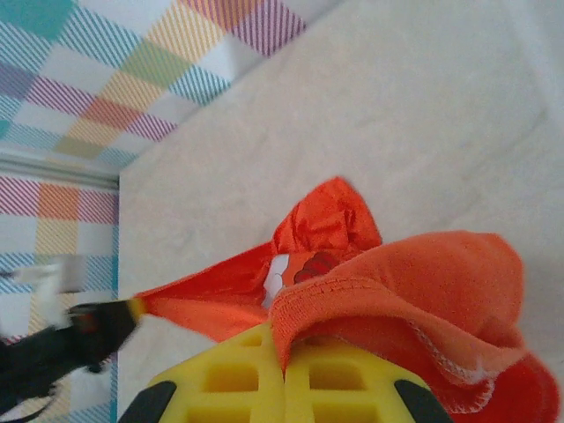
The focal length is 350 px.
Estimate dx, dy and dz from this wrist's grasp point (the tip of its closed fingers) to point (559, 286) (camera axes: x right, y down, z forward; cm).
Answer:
(22.7, 2.5, 18.6)

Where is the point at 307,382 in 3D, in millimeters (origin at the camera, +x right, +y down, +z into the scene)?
(5, 31, 63)

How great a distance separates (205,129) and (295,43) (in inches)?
9.24

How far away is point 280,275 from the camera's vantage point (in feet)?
1.465

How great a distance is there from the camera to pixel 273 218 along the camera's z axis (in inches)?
19.96

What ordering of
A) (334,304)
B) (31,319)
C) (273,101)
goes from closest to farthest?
(334,304)
(273,101)
(31,319)

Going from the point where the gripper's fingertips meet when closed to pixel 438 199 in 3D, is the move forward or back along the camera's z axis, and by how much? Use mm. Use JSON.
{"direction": "forward", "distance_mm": 259}

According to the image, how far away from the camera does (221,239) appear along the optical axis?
1.910ft

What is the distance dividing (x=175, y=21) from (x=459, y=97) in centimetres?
38.0

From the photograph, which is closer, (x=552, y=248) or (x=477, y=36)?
(x=552, y=248)

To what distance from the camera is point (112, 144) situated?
77.4cm

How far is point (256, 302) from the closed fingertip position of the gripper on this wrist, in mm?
369

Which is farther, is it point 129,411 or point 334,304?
point 334,304

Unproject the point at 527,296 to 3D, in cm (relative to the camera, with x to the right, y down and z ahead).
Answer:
(21.2, 7.1, 29.2)

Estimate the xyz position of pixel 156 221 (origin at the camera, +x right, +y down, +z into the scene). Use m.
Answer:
(-0.261, 0.019, 0.742)

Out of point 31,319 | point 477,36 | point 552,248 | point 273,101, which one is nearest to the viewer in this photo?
point 552,248

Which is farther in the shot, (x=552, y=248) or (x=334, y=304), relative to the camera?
(x=552, y=248)

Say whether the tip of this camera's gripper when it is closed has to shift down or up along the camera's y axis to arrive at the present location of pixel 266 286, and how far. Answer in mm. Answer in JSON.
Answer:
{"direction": "down", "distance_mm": 63}

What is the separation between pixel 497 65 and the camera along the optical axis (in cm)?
32.9

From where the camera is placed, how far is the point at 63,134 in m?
0.718

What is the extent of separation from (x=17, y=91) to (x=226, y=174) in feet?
1.233

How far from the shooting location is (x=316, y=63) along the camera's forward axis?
486 millimetres

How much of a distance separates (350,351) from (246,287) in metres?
0.399

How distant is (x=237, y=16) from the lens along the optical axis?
47.9 centimetres

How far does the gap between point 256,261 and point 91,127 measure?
48.3cm

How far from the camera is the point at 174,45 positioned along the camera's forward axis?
1.700 ft

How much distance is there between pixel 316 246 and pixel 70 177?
2.404 feet
